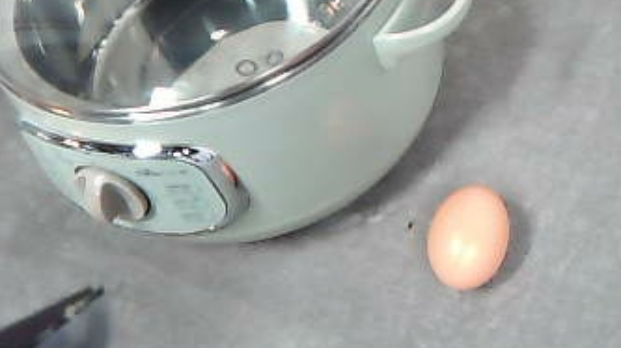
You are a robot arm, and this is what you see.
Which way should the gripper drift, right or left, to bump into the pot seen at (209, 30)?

left

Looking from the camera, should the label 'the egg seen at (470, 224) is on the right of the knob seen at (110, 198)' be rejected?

no

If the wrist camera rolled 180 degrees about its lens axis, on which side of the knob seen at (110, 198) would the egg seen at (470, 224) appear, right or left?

left

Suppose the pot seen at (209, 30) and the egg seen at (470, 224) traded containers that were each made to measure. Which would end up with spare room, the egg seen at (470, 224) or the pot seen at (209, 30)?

the egg

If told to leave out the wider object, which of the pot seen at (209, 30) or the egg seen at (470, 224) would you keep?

the egg

